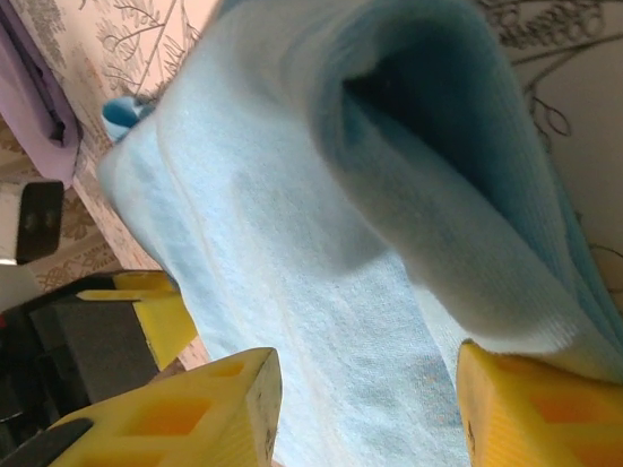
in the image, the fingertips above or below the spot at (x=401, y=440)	above
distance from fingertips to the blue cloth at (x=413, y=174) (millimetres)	45
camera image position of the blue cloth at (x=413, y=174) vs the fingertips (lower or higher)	higher
